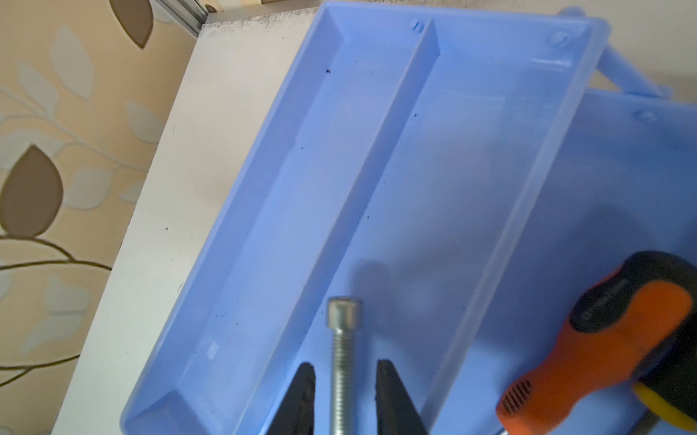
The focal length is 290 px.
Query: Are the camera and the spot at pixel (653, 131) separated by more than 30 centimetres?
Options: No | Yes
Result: No
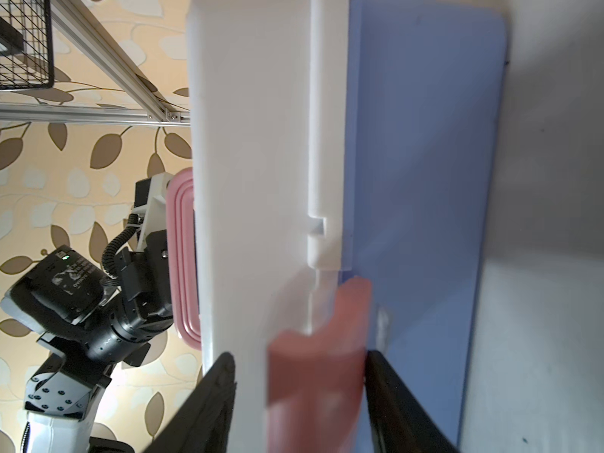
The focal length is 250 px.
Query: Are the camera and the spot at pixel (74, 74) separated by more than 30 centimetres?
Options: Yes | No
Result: Yes
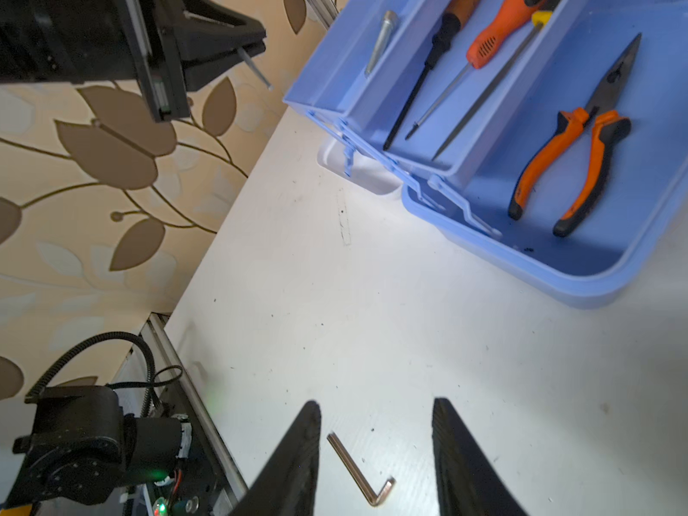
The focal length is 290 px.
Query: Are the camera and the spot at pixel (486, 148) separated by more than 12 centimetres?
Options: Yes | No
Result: Yes
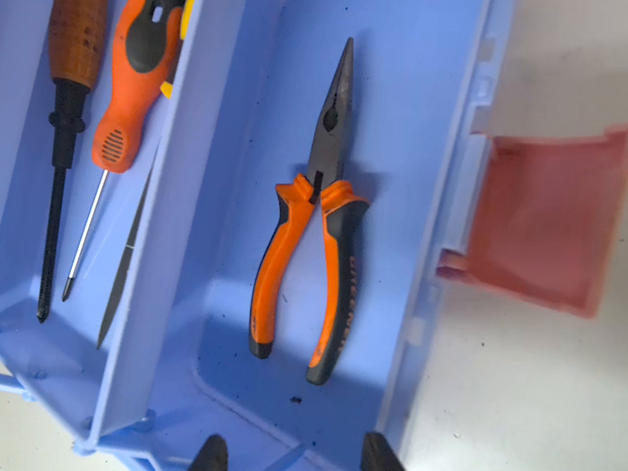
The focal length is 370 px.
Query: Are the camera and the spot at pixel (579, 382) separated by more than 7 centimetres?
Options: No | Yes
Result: Yes
